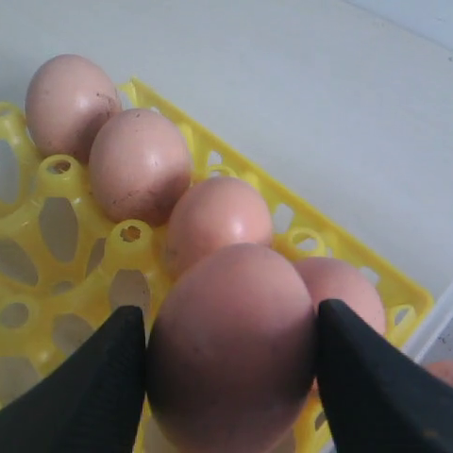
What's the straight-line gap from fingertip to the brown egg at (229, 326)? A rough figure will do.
2 cm
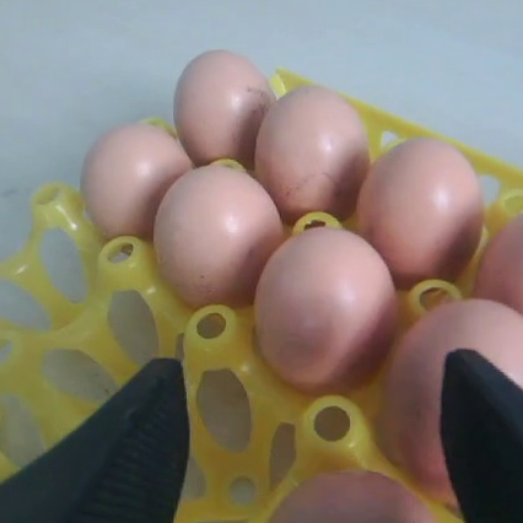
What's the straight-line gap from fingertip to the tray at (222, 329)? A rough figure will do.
7 cm
